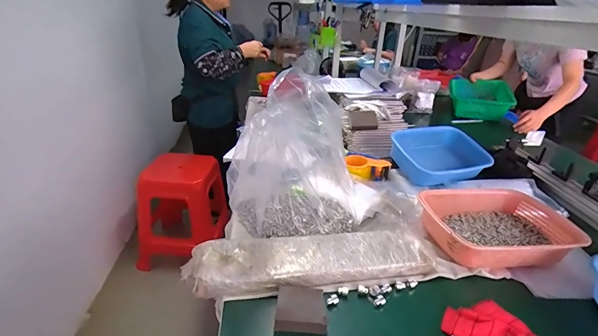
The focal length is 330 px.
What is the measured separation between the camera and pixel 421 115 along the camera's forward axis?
60.97 inches

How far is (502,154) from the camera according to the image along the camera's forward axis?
1.016 meters

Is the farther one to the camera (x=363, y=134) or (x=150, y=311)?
(x=150, y=311)

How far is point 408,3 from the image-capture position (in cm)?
86.2

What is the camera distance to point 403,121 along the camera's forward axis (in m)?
1.198

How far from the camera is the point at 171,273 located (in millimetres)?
1521

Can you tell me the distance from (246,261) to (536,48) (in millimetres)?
1654

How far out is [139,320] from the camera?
155.4 centimetres

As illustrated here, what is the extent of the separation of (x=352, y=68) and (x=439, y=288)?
6.616 ft

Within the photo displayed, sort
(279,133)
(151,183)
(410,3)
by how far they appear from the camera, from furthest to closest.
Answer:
(151,183) → (410,3) → (279,133)

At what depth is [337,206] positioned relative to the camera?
2.511ft

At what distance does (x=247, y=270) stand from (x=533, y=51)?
65.61 inches

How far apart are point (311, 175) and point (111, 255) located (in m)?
1.135

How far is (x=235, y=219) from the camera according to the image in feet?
2.499

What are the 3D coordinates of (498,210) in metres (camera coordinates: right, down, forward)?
(0.486, 0.103, 0.807)

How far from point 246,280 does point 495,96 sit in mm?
1606

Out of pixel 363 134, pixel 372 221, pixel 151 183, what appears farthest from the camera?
pixel 151 183

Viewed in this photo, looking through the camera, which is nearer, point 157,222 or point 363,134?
point 363,134

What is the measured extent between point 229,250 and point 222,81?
1.017m

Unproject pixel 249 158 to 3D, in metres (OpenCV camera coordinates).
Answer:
(-0.122, -0.022, 0.819)

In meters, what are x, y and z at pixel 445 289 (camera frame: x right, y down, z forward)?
(0.274, 0.228, 0.619)

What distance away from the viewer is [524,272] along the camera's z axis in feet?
2.122

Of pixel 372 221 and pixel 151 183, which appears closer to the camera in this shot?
pixel 372 221
